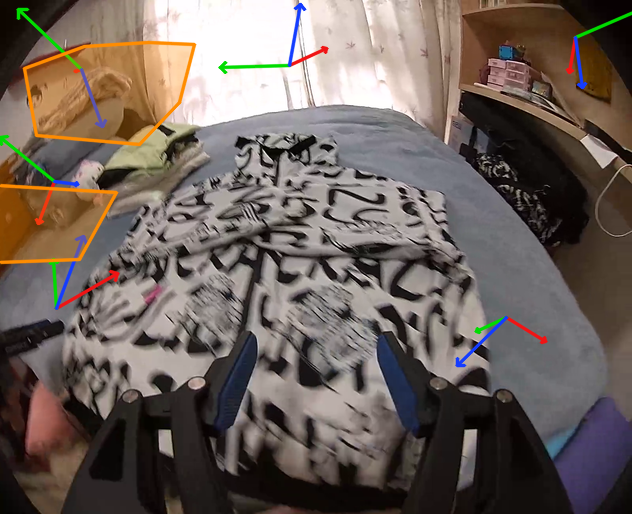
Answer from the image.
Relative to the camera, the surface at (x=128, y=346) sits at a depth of 8.4 inches.
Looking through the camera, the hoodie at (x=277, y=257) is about 13.7 inches away.
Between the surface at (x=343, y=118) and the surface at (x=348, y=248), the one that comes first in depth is the surface at (x=348, y=248).
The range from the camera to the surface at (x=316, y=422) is 6.7 inches.
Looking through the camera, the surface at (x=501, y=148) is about 26.5 inches away.
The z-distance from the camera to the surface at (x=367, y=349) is 9.1 inches.
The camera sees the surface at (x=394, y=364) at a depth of 3.6 inches.
